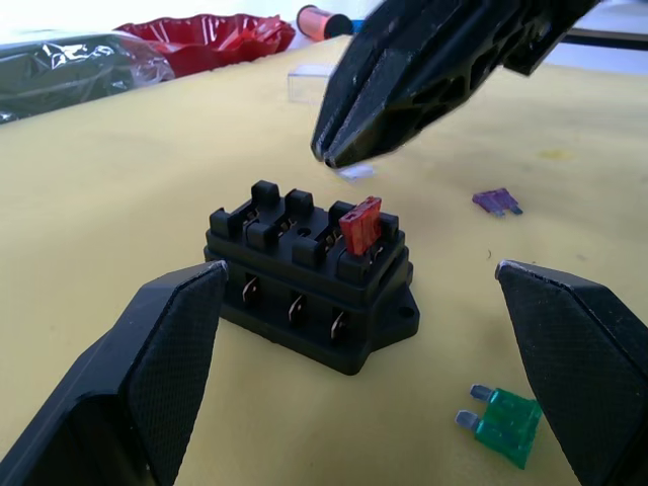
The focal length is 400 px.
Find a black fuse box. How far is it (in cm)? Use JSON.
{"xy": [331, 304], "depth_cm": 12.4}
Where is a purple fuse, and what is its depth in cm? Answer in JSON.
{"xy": [496, 201], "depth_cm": 20.4}
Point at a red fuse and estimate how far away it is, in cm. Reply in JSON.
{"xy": [358, 225], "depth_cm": 12.2}
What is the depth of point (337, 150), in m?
0.104
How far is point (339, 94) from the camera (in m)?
0.106
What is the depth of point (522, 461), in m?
0.098
